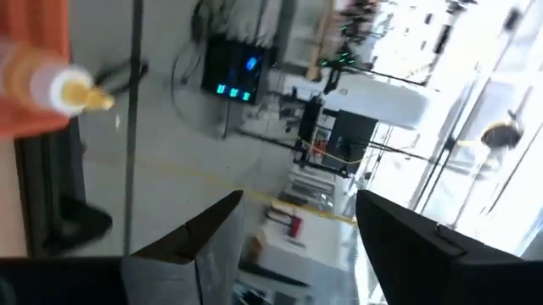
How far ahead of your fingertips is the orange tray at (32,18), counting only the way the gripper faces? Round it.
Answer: The approach depth from the fingertips to the orange tray at (32,18) is about 0.11 m.
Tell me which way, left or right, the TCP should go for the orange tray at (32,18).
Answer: Relative to my fingers, the orange tray at (32,18) is on my left.
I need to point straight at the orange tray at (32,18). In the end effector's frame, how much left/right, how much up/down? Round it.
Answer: In the gripper's frame, pointing the fingers straight at the orange tray at (32,18) calls for a shift of 0.17 m to the left and 0.08 m up.
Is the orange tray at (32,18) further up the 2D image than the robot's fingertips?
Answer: Yes.
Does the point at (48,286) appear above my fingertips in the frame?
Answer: No.
